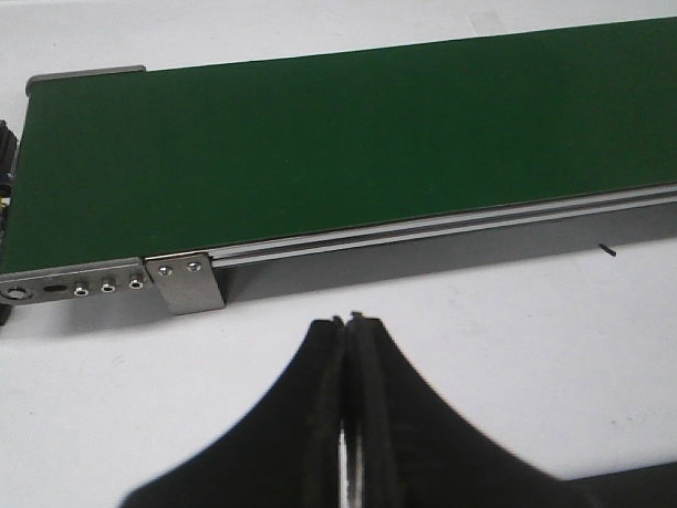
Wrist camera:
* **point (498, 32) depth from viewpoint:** 513 millimeters
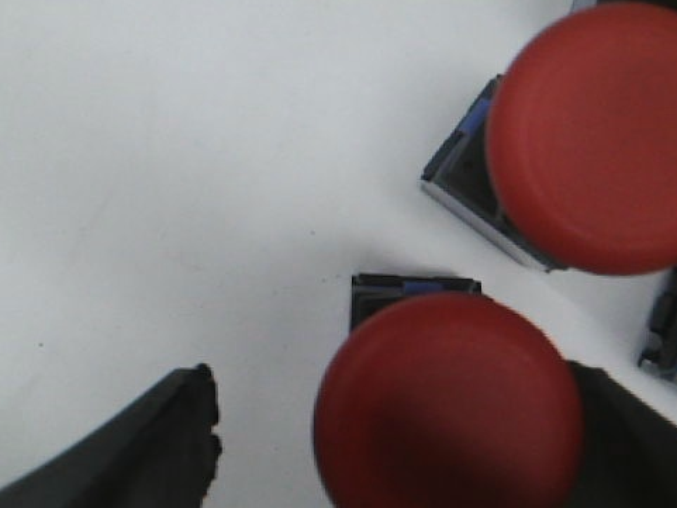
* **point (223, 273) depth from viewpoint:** 172 millimeters
